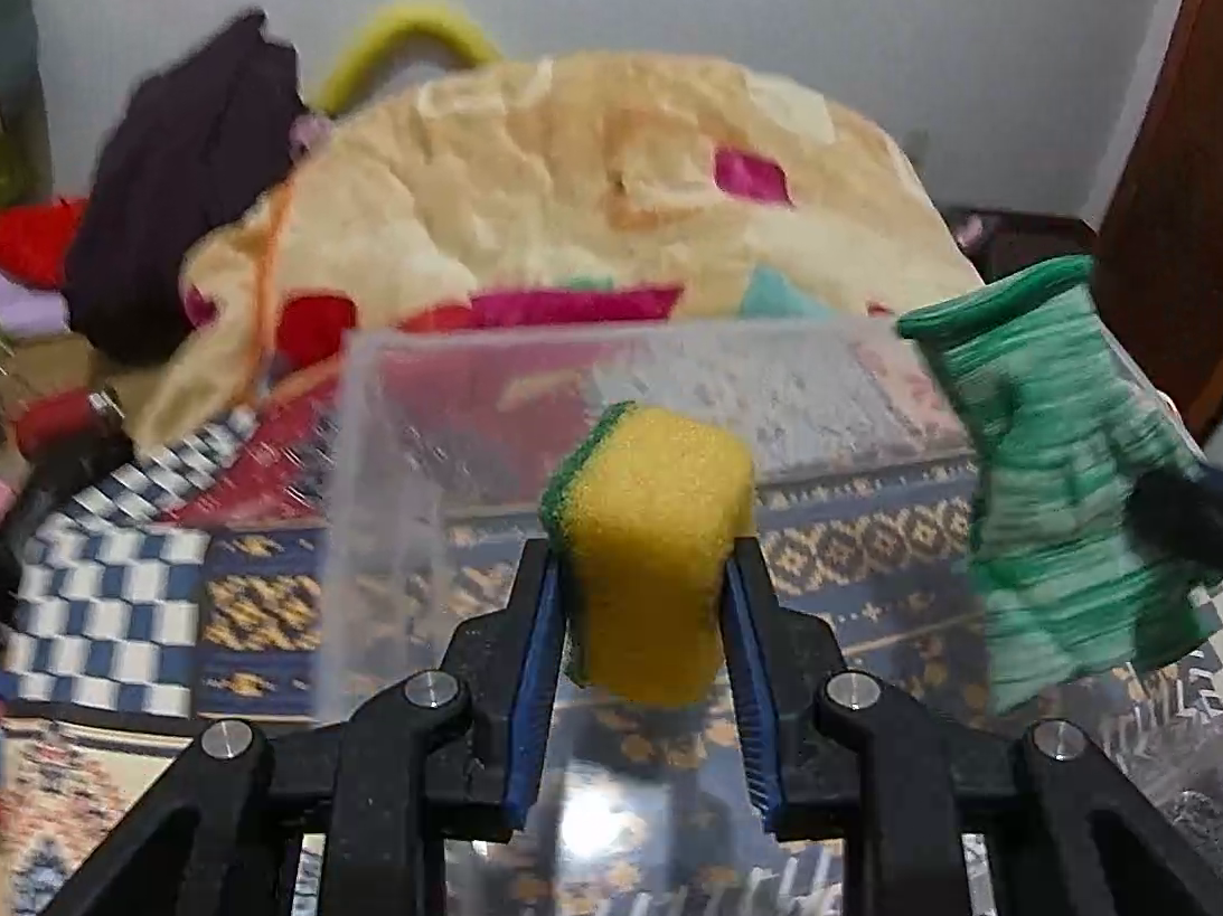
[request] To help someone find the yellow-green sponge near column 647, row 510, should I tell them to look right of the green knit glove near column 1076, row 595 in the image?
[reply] no
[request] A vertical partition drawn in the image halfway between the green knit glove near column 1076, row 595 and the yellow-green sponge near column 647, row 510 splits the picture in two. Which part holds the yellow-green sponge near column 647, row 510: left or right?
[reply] left
